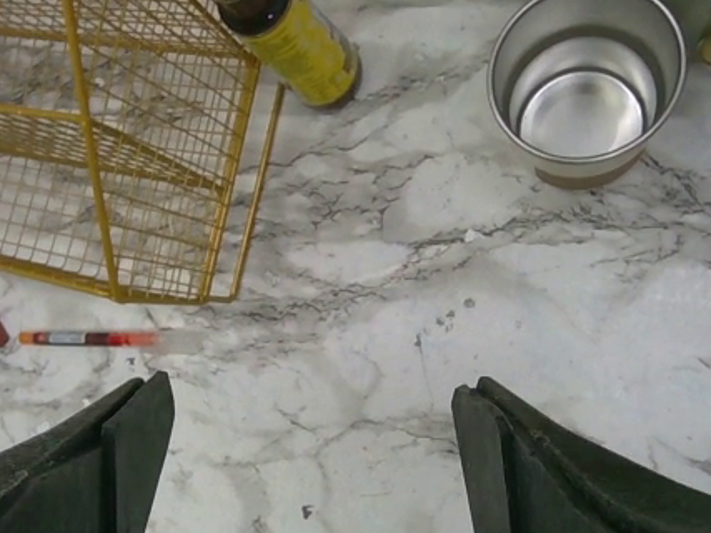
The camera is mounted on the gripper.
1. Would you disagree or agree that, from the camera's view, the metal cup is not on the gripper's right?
disagree
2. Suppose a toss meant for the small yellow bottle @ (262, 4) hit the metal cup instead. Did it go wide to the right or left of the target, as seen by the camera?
right
